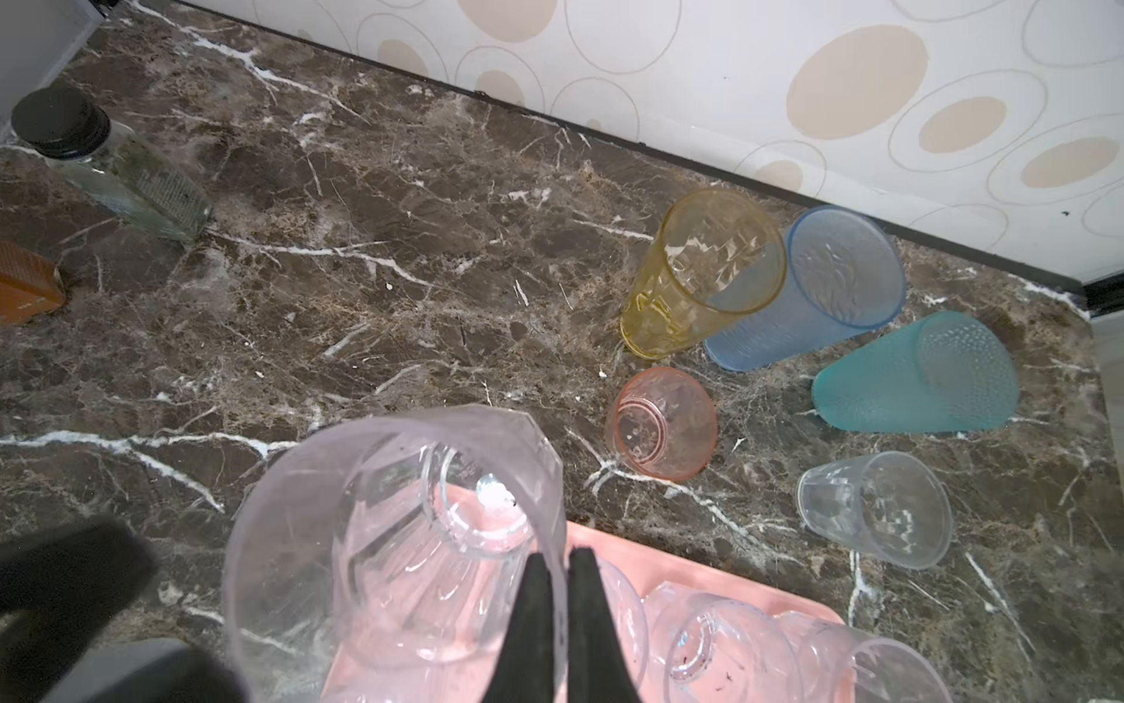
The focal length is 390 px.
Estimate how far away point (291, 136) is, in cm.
38.5
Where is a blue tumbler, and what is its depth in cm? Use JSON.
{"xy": [840, 274], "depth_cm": 27.0}
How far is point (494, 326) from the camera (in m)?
0.358
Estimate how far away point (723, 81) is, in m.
0.386
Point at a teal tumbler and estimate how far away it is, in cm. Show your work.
Position in the image: (931, 379)
Edge pixels: (913, 323), (917, 431)
Size in pixels = √((917 − 913)² + (431 − 323)²) = 108 px
Actual size ≈ 7.7 cm
Depth = focal length × actual size ÷ size in pixels = 390 × 7.7 ÷ 108 = 27.8 cm
